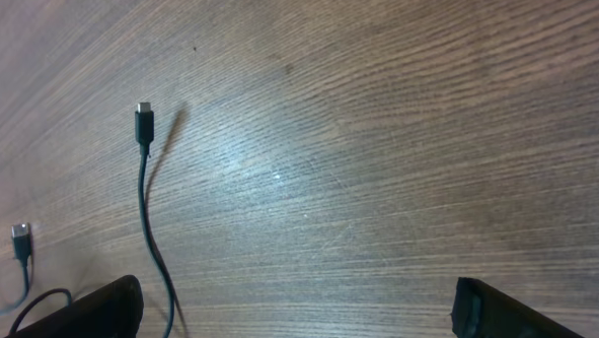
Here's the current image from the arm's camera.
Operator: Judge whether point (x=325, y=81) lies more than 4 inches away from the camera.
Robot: yep
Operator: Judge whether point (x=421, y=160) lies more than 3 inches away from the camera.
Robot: yep
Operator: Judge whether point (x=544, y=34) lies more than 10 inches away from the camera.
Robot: nope
